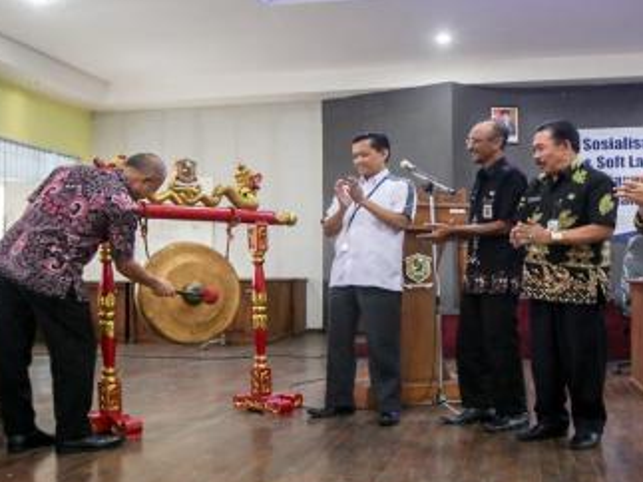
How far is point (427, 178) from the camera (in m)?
3.422
